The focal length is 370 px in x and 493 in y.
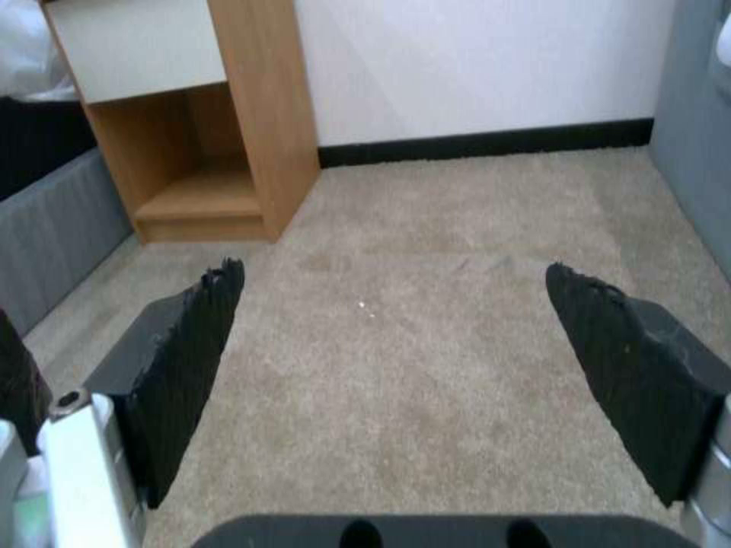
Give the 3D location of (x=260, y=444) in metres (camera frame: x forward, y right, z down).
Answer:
(0.488, -0.138, 0.167)

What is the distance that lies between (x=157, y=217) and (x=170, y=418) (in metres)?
0.960

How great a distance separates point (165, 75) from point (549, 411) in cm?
79.4

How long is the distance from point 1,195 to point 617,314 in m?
1.042

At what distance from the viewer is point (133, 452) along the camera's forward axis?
0.072 metres

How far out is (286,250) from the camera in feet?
2.677

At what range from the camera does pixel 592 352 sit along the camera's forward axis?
0.328 ft

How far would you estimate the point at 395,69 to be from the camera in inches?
36.43

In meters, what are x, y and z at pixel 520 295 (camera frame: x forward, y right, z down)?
(0.593, 0.248, 0.025)

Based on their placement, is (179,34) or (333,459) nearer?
(333,459)

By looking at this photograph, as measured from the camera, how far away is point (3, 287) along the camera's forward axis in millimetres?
720

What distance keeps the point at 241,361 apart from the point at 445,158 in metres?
0.660

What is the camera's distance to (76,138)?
0.886 metres

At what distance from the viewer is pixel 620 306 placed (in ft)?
0.298

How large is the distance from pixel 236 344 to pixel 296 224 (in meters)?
0.313

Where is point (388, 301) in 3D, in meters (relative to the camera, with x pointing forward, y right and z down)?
(0.638, 0.040, 0.034)

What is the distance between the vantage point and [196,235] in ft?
2.970

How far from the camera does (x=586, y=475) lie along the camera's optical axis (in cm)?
39.2

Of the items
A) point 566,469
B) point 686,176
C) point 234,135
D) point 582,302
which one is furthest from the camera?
point 234,135

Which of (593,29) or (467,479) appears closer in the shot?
(467,479)

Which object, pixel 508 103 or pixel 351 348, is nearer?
pixel 351 348

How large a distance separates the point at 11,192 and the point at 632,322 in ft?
3.457

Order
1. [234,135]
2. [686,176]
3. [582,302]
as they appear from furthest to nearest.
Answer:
[234,135] → [686,176] → [582,302]
